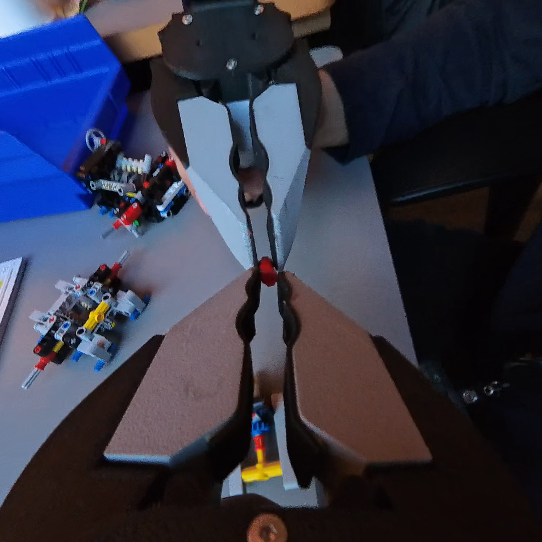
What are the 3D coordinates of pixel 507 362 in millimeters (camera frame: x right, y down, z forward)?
(168, 66, 229)

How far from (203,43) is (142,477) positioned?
0.694ft

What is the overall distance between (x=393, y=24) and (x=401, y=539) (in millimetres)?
1011

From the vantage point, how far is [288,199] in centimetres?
16.4

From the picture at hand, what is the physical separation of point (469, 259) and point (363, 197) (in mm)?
145

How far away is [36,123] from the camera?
501mm

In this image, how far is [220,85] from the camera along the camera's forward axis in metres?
0.194

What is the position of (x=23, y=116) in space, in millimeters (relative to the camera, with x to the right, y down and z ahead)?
(-350, -214, 496)

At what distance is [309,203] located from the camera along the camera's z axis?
0.311m

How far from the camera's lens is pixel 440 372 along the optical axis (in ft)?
0.773

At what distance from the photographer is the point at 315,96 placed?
185 mm

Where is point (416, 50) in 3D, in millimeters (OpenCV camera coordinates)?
(129, -192, 316)

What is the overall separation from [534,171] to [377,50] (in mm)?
181

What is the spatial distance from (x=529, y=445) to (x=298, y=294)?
0.718ft

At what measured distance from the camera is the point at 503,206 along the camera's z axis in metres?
0.413

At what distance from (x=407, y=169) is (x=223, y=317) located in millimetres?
307

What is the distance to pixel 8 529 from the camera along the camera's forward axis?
5.0 centimetres

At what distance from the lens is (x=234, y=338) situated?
0.093 metres
